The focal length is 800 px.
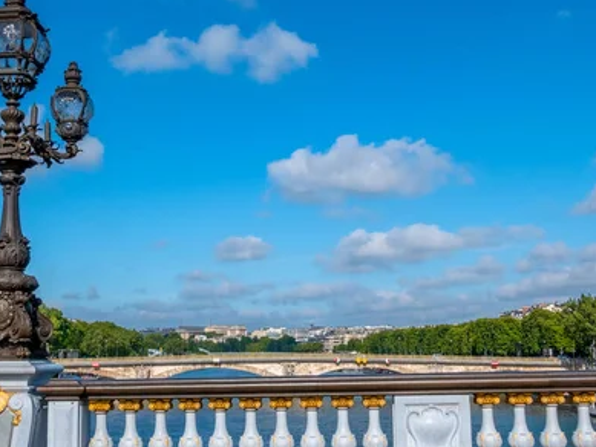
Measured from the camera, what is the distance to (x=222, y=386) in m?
7.41

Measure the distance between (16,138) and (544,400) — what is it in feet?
18.9

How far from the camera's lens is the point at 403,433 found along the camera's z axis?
7393mm

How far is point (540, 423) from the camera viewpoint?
36773 mm

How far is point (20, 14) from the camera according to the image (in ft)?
27.0

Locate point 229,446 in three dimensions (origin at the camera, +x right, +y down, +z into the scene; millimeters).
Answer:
(-633, 2047, 7274)

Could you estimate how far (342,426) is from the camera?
24.1 ft

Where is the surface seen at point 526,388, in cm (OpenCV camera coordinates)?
(207, 150, 738)

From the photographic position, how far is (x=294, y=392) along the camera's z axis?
736cm

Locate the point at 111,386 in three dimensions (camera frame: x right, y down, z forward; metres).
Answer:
(-1.77, 1.54, 7.44)

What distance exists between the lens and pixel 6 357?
7.45 metres

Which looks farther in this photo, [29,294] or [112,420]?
[112,420]

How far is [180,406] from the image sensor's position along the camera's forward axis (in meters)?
7.40

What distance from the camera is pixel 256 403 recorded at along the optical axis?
746 centimetres

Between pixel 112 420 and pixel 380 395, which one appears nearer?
pixel 380 395

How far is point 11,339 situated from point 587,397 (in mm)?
5401

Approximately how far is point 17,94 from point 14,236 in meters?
1.55

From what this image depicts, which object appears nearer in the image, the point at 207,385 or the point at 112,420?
the point at 207,385

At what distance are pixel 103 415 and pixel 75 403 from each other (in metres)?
0.29

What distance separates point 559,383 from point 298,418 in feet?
126

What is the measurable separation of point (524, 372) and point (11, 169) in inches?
213
